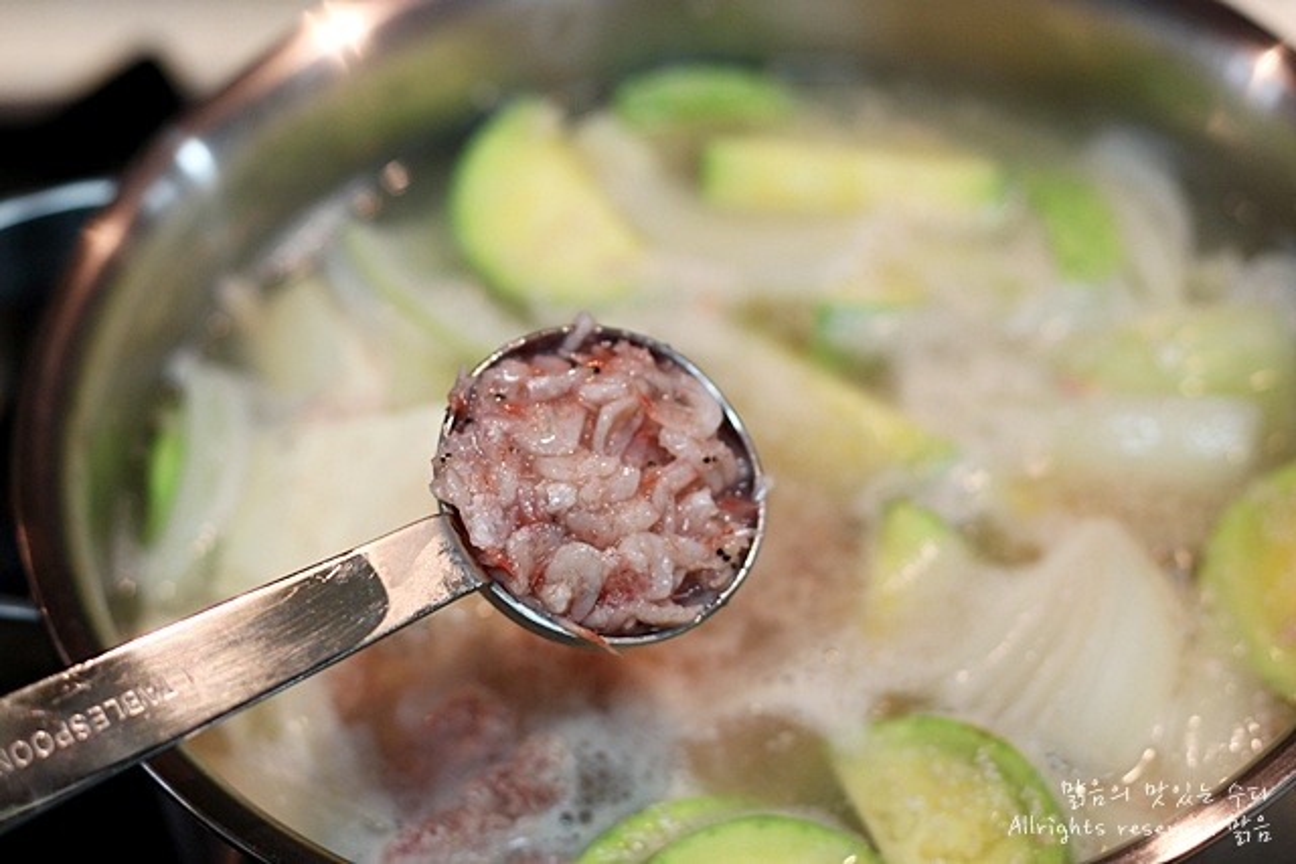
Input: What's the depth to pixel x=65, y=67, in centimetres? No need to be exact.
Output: about 48 centimetres
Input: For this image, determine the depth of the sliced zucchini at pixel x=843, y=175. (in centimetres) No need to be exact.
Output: about 41 centimetres
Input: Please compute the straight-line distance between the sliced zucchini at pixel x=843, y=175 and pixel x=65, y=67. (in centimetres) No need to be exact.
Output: about 18 centimetres
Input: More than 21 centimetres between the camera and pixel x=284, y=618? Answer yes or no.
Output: yes
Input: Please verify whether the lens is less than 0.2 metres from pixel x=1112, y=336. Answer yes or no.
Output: no
